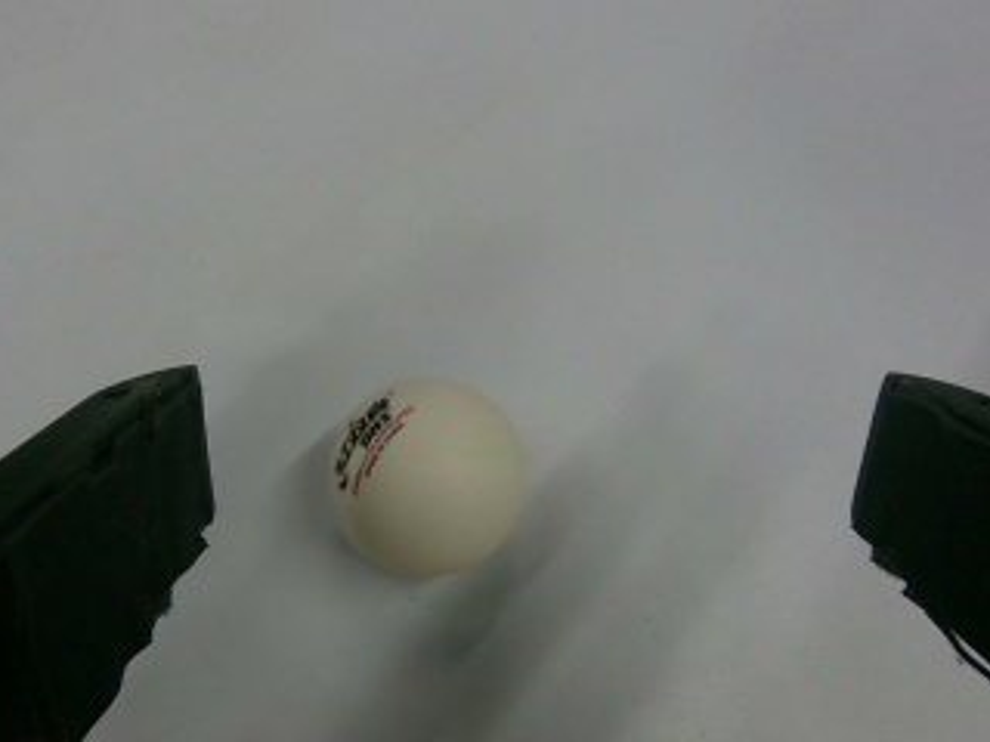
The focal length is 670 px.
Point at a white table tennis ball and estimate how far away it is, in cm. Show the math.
Position in the image: (428, 462)
Opposite edges: (406, 385), (452, 571)
Span in pixels = sqrt((452 - 406)^2 + (571 - 385)^2) = 192 px
Physical span: about 3.7 cm
Depth = focal length * physical span / span in pixels = 670 * 3.7 / 192 = 12.9 cm
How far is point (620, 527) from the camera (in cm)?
15.6
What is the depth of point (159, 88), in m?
0.206
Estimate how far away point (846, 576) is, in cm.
15.5
